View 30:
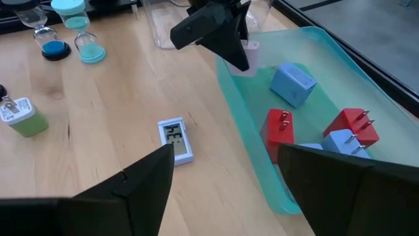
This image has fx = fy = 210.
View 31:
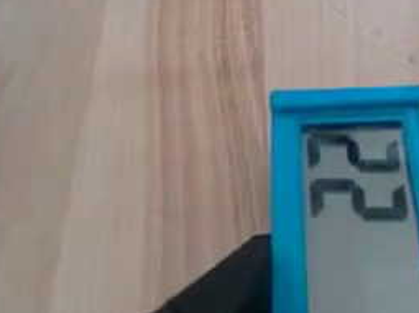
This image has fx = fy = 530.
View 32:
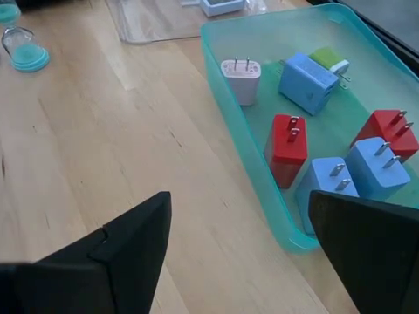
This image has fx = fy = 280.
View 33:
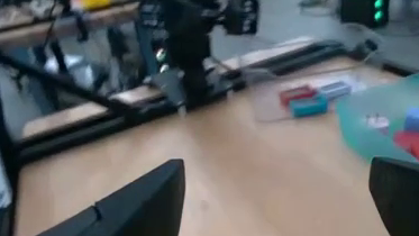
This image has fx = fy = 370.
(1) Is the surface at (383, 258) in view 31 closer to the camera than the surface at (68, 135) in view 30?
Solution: Yes
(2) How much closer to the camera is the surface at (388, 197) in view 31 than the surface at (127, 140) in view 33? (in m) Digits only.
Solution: 0.584
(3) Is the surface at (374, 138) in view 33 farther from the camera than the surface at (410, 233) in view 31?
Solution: Yes
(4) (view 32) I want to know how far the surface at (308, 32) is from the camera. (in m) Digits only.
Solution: 0.358
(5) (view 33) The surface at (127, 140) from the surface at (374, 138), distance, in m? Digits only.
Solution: 0.427
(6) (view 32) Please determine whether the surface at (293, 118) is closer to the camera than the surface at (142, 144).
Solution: Yes
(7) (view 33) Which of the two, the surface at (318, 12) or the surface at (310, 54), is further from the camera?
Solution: surface at (318, 12)
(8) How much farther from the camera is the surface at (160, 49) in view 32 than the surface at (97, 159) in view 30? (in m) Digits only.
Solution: 0.120
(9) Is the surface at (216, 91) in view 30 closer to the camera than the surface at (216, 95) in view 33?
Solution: Yes
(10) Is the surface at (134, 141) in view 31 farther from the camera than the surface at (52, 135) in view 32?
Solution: No
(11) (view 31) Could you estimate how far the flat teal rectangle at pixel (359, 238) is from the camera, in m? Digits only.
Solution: 0.096
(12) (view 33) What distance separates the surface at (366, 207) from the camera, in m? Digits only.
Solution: 0.428
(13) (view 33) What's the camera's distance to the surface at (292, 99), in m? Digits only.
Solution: 0.670
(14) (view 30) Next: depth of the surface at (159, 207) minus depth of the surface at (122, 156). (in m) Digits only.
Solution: -0.193
